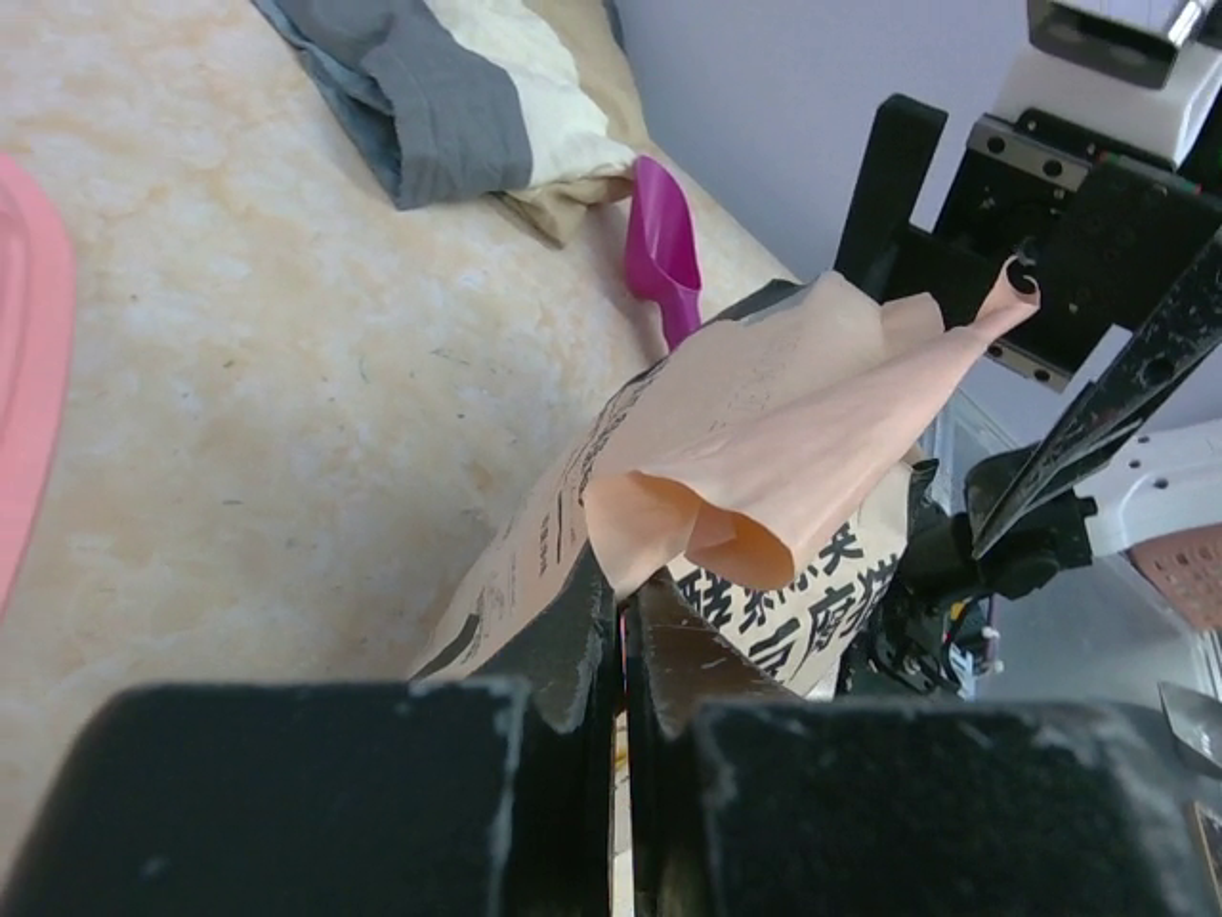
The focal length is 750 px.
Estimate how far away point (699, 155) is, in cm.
75.3
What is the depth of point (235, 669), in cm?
30.1
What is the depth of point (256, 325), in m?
0.376
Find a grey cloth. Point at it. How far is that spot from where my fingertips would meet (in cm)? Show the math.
Where the fingertips would meet: at (625, 556), depth ≈ 14.9 cm
Grey cloth: at (430, 113), depth ≈ 44.5 cm
Forward = object depth − fingertip depth = 44.5 − 14.9 = 29.6 cm
Right of the fingertips ≈ -11.5 cm
Down from the fingertips ≈ -22.7 cm
Straight-line distance = √(forward² + right² + down²) = √(29.6² + (-11.5)² + (-22.7)²) = 39.0 cm
